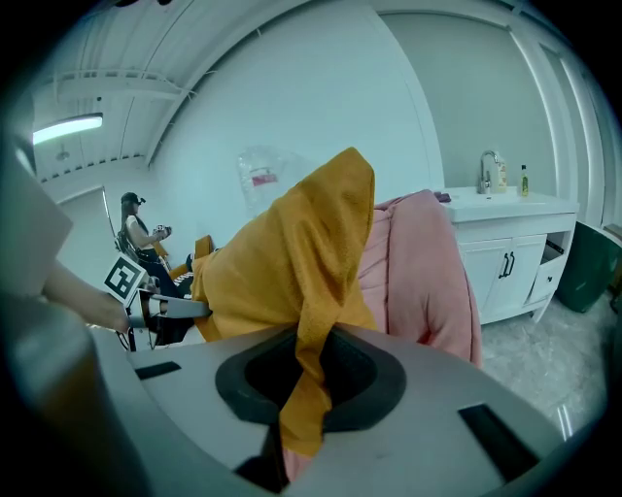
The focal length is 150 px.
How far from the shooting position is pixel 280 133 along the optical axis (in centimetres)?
93.6

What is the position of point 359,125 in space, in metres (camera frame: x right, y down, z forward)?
(0.290, -0.795, 0.752)

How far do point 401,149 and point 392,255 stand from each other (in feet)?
2.695

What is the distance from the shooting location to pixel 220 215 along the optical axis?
1506mm

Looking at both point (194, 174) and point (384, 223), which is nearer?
point (384, 223)

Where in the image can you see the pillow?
[309, 321]

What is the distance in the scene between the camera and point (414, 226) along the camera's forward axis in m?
0.299

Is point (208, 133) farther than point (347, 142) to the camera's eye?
Yes

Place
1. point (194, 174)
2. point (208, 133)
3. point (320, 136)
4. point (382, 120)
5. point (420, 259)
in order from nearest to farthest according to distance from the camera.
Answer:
point (420, 259) < point (382, 120) < point (320, 136) < point (208, 133) < point (194, 174)

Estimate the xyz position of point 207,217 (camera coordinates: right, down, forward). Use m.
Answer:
(-1.352, -0.405, 1.609)

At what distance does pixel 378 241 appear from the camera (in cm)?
37.8

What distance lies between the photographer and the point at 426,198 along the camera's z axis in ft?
1.010

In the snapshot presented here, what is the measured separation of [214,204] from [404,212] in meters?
1.843

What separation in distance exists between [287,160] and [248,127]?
547 millimetres

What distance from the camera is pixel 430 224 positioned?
274mm

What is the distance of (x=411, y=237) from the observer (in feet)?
0.975

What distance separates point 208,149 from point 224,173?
1.390ft

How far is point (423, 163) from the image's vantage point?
709 mm
